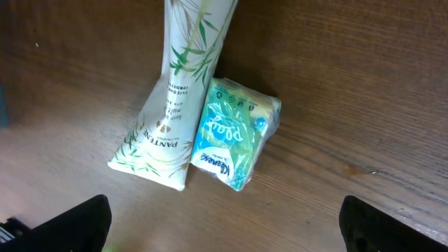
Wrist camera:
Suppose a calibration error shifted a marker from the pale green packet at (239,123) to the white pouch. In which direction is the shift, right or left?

left

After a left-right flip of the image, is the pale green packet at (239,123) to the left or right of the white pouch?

left

